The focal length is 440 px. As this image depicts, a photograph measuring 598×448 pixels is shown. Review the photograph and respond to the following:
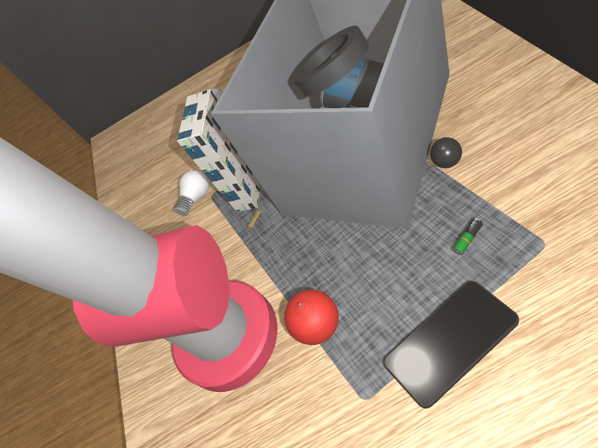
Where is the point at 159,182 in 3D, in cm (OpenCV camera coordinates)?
(-26.7, -8.0, 84.8)

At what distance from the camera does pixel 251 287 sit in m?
0.599

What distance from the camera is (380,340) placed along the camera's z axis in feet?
1.743

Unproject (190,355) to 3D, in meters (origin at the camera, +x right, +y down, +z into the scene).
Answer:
(-0.140, 0.171, 0.574)

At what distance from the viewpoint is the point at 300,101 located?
0.697 meters

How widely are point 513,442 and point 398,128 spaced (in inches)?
13.65

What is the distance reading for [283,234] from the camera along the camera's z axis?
671 millimetres

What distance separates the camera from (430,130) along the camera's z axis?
2.126 ft

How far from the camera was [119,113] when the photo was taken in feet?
3.318

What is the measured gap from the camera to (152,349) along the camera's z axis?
64.5 centimetres

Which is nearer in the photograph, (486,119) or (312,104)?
(486,119)

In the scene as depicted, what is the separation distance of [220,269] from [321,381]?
0.183 metres

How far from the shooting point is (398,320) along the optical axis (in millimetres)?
536

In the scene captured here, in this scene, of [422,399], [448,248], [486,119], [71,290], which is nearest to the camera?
[71,290]

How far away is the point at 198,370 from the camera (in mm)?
558

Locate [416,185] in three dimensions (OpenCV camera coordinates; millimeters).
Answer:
(163, -53, 613)

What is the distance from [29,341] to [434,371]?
1.676 metres

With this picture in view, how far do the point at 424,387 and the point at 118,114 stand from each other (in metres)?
0.878

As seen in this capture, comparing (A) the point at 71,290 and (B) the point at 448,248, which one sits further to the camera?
(B) the point at 448,248

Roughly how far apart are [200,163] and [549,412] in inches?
20.16

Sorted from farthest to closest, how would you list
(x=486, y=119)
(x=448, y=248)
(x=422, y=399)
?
(x=486, y=119) → (x=448, y=248) → (x=422, y=399)

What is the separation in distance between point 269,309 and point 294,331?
0.070 metres
